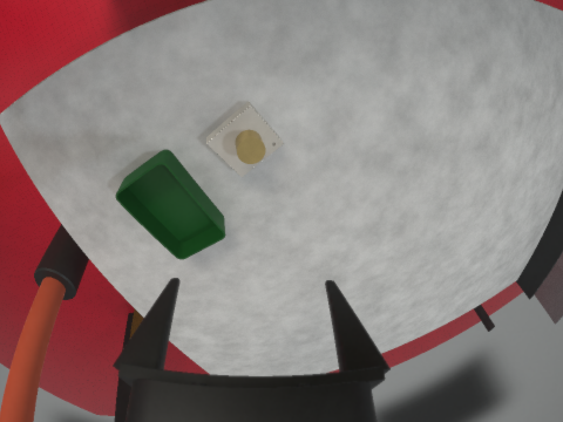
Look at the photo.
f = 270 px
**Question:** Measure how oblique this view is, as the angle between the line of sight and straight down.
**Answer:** Approximately 38°.

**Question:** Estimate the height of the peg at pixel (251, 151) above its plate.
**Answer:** Approximately 25 millimeters.

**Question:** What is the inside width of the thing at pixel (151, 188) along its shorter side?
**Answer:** Approximately 76 millimeters.

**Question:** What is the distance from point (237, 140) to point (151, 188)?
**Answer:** Approximately 132 millimeters.

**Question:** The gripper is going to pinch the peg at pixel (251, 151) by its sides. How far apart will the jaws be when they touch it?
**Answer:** Approximately 30 millimeters.

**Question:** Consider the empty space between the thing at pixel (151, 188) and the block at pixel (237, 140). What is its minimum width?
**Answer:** Approximately 45 millimeters.

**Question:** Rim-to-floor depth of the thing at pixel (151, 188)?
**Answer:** Approximately 33 millimeters.

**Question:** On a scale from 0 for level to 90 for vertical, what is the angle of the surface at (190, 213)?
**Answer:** Approximately 0°.

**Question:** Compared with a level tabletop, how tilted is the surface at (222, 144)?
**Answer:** Approximately 0°.

